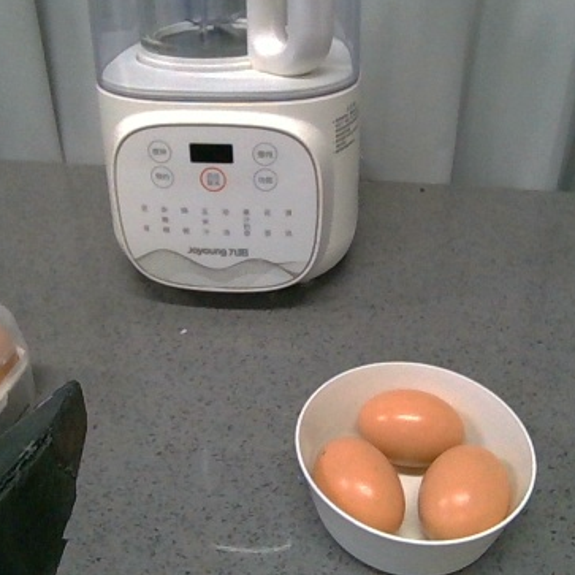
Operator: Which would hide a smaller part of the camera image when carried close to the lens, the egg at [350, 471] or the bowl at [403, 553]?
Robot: the egg
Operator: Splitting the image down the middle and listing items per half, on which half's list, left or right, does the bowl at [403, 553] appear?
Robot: right
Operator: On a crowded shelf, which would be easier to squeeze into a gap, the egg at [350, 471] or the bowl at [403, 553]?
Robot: the egg
